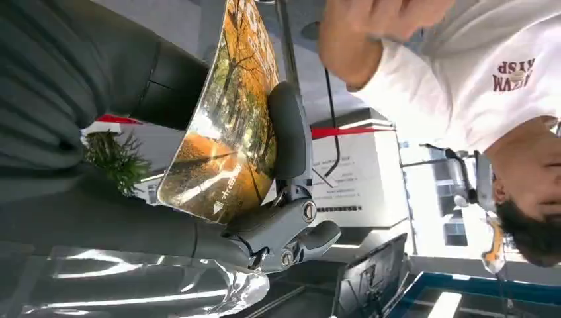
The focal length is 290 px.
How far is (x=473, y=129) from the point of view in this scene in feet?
2.408

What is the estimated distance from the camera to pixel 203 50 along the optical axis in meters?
1.332

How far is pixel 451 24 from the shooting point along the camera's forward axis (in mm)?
686

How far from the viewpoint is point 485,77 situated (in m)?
0.670

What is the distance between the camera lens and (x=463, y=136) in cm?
74.8

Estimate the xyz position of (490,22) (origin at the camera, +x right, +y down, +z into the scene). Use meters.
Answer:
(0.469, -0.311, 0.634)

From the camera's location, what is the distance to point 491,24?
635 millimetres

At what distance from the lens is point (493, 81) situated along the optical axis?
67.1 cm

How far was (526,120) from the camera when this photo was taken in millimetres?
726

